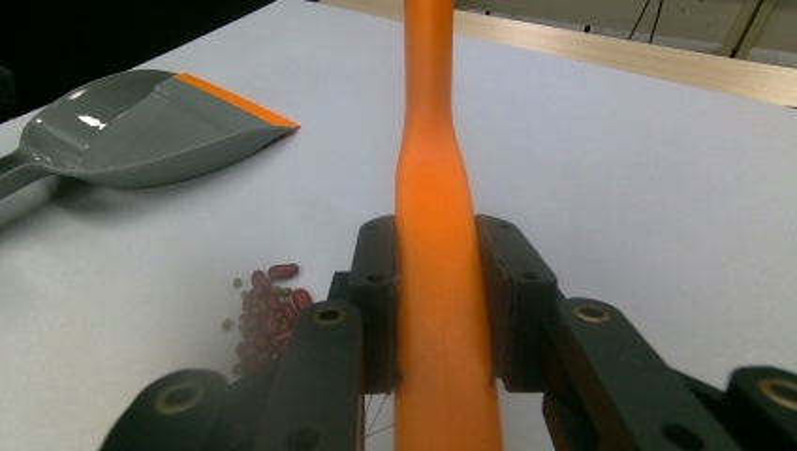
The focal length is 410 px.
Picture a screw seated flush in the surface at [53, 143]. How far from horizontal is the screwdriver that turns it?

30 degrees

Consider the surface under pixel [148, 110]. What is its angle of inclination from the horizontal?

2 degrees

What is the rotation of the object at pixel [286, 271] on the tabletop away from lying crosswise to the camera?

3 degrees

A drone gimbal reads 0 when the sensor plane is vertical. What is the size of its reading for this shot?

47 degrees

